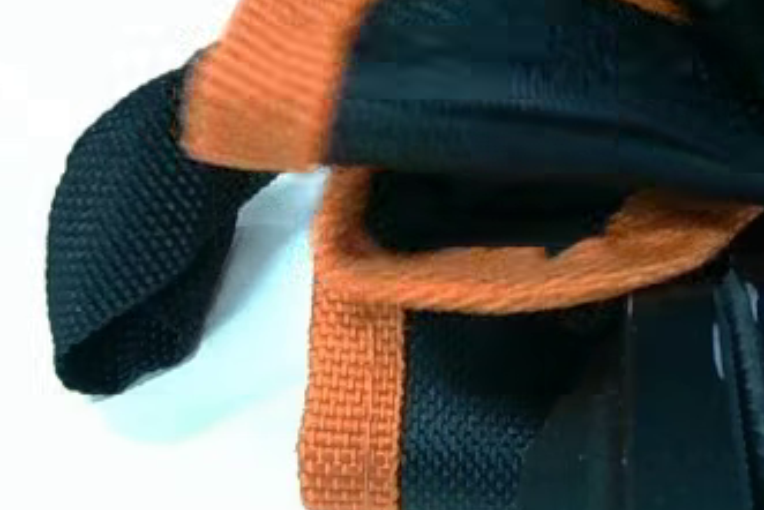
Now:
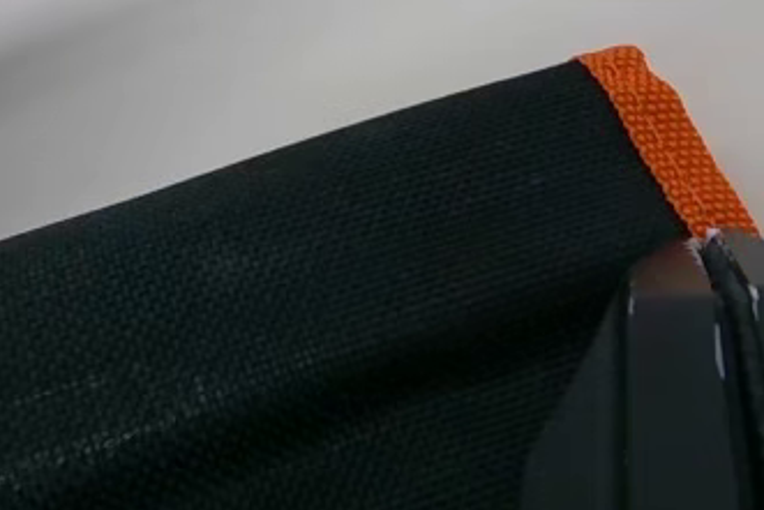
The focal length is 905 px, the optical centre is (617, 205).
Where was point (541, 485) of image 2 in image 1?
on the gripper
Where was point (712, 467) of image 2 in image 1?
on the gripper
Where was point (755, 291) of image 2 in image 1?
on the gripper
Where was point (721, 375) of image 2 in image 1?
on the gripper
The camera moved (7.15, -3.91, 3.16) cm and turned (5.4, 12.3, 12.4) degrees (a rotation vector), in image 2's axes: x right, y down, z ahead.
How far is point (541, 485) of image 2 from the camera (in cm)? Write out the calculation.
Same point in image 1: it moves with the camera, so can't triangulate
Depth by eye: about 6.3 cm
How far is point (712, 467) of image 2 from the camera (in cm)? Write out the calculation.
Same point in image 1: it moves with the camera, so can't triangulate
Depth by eye: about 6.0 cm
